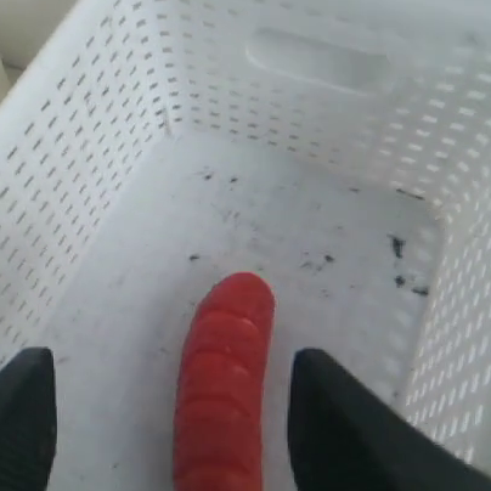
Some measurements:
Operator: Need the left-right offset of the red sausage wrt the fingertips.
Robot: 16 mm to the right
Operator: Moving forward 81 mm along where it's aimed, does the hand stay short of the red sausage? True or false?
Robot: false
